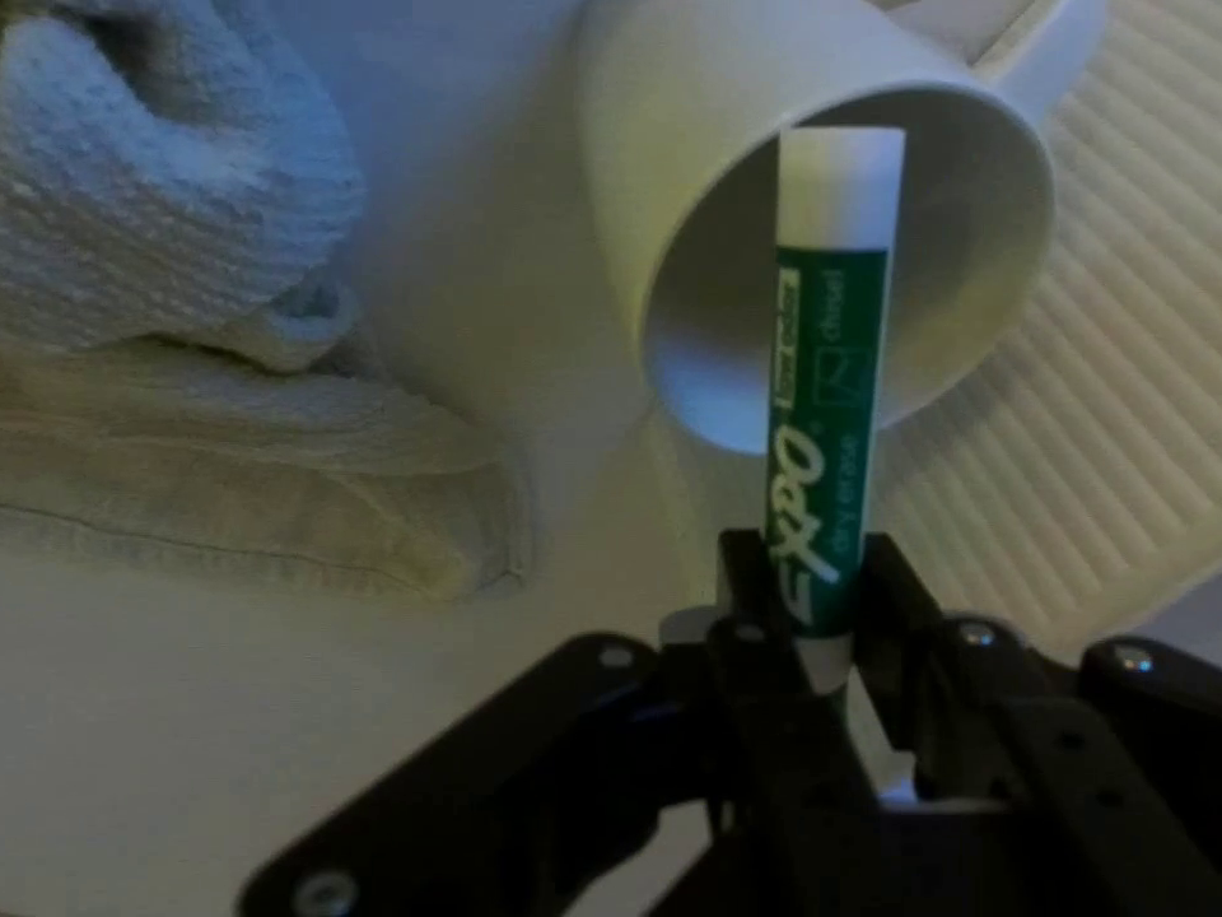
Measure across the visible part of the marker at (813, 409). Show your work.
Physical span ≈ 1.6 cm
Edges: (770, 407), (874, 412)
Apparent span = √((874 - 770)² + (412 - 407)²) = 104 px
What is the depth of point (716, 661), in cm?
12.2
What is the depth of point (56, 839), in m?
0.440
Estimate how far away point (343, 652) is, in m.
0.393
